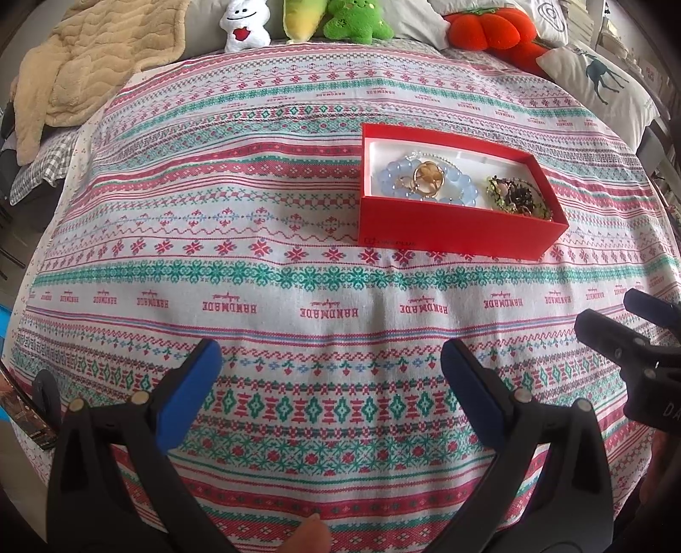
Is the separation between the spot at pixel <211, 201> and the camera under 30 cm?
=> Yes.
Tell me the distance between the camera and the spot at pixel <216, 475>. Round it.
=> About 11 cm.
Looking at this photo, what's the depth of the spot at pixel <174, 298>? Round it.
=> About 17 cm.
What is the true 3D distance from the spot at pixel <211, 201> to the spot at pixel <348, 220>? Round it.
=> About 12 cm.
